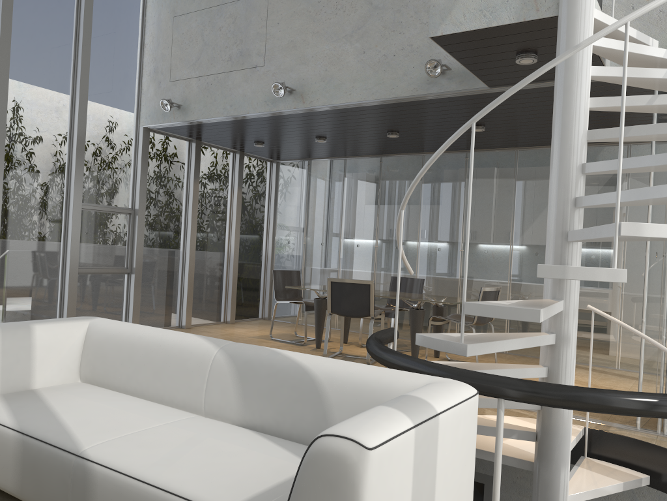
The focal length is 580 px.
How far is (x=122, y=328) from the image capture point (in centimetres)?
332

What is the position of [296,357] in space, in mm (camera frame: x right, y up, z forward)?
(-174, -494, 2678)

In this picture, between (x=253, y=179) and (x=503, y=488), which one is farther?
(x=253, y=179)

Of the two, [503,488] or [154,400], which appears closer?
[154,400]

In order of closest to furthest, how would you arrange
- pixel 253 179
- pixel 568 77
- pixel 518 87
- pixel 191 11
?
1. pixel 518 87
2. pixel 568 77
3. pixel 191 11
4. pixel 253 179

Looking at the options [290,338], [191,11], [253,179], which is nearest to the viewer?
[191,11]

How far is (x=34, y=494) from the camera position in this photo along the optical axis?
2.37 m

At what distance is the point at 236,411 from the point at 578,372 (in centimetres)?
504

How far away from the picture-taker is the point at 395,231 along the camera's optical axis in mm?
8509

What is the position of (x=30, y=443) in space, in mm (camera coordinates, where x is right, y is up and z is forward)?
(-1262, -805, 2409)

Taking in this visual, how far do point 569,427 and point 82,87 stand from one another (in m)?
6.20

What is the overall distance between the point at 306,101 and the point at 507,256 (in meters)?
3.43

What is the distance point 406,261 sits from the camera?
3865 mm

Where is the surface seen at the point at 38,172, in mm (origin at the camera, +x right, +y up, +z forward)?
(-3298, 871, 6464)

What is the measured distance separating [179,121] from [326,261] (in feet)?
10.7

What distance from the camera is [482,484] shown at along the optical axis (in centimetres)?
573

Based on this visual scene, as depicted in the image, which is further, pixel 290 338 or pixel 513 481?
pixel 290 338

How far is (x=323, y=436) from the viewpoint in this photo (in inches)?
64.3

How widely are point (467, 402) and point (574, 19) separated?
7.99 ft

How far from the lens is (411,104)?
5.69 metres

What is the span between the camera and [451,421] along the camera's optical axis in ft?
6.66

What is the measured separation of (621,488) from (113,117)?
21.7ft

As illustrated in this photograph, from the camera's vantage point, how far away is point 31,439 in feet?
7.95
